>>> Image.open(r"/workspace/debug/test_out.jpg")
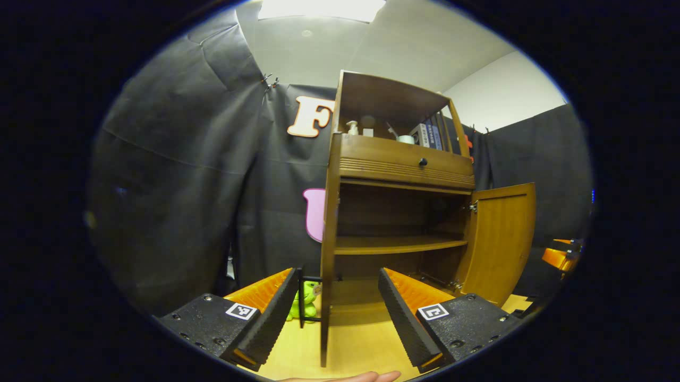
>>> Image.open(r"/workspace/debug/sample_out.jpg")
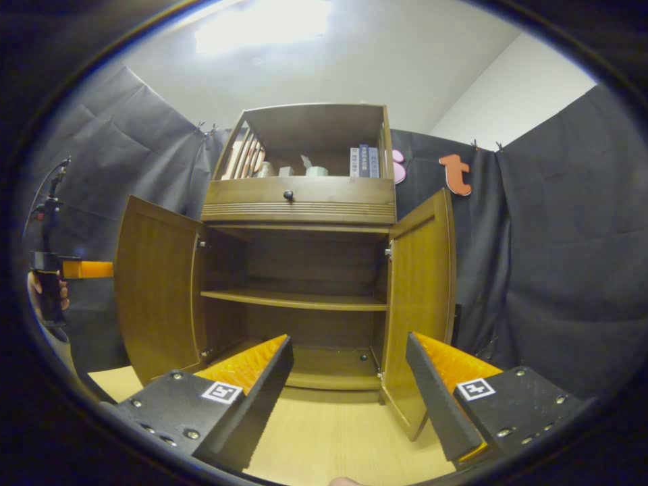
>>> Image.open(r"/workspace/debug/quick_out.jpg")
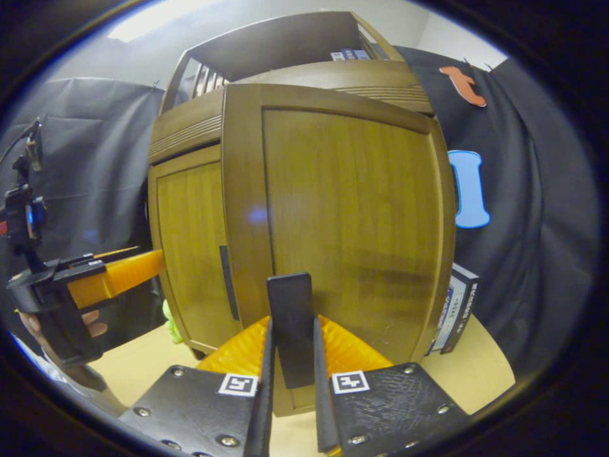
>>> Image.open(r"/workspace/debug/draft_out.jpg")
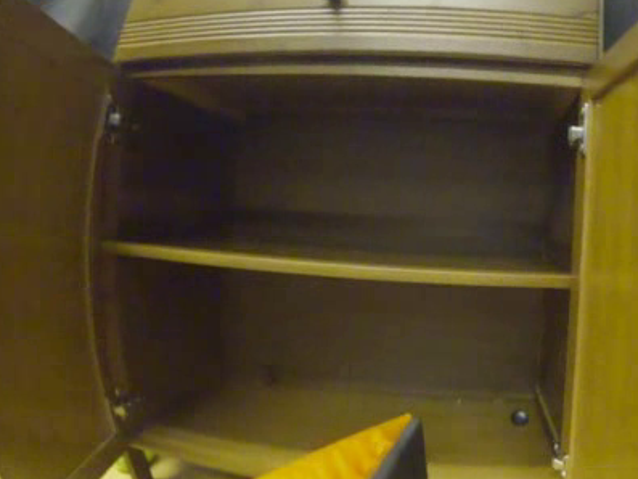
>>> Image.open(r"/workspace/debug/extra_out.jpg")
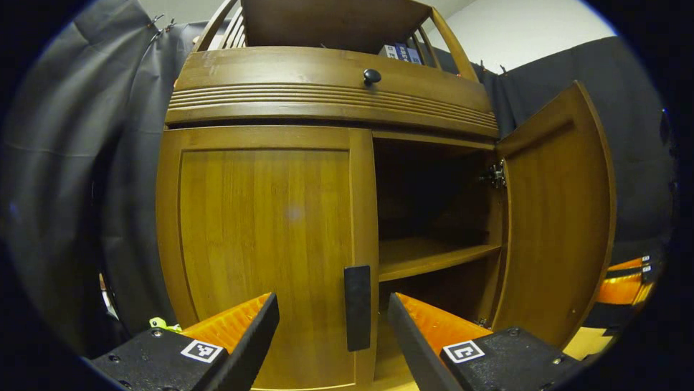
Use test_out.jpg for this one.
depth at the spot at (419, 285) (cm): 10
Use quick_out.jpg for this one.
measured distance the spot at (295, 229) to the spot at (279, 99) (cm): 12
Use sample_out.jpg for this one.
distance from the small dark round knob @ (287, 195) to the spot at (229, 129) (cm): 94
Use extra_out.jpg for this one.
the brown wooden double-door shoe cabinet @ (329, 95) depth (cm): 27
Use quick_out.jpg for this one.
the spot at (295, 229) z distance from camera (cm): 15
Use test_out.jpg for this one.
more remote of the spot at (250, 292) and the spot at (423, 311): spot at (250, 292)
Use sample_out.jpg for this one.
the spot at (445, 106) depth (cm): 166
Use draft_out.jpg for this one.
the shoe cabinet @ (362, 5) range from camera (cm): 47
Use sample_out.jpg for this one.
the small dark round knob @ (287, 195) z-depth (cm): 53
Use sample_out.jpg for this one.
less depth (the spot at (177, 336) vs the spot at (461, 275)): spot at (177, 336)
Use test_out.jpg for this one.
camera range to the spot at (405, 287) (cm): 11
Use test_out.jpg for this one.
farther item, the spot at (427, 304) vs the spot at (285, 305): spot at (285, 305)
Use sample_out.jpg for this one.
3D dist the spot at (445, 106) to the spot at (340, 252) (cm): 231
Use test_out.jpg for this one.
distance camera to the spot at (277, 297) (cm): 9
